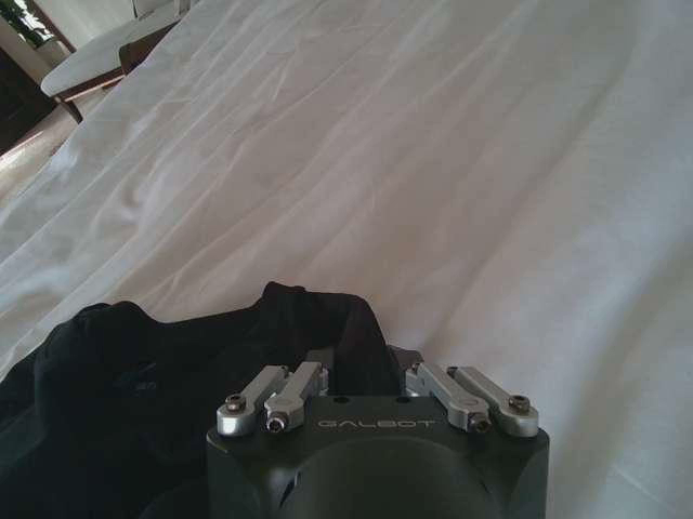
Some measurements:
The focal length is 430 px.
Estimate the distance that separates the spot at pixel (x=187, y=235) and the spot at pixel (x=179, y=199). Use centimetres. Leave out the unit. 7.4
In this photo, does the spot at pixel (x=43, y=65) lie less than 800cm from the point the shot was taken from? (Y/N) Y.
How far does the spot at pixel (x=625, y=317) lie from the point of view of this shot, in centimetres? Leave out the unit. 20.3
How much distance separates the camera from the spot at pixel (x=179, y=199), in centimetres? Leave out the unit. 45.7
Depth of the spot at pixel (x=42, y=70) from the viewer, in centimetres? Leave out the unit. 422.1
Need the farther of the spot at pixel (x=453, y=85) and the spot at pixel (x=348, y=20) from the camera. spot at pixel (x=348, y=20)
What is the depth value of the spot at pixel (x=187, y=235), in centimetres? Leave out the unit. 40.4
